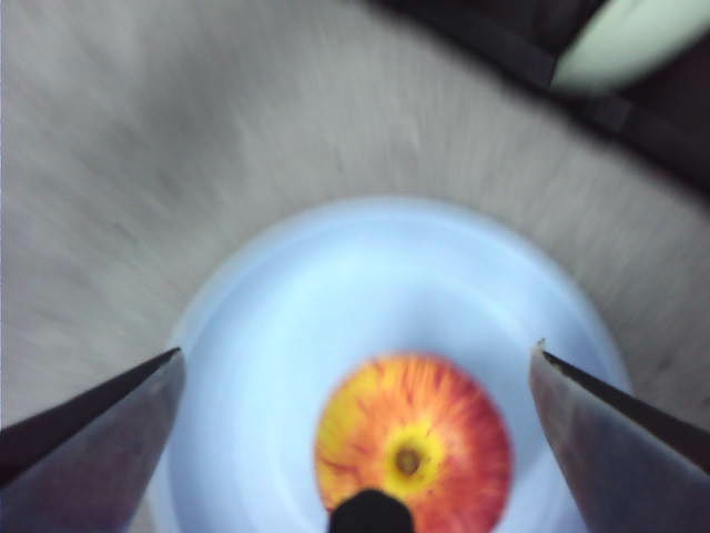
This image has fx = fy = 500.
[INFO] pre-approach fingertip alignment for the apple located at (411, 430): 2 centimeters right, 4 centimeters down
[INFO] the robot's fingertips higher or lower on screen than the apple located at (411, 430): higher
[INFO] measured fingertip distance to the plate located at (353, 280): 12 centimeters
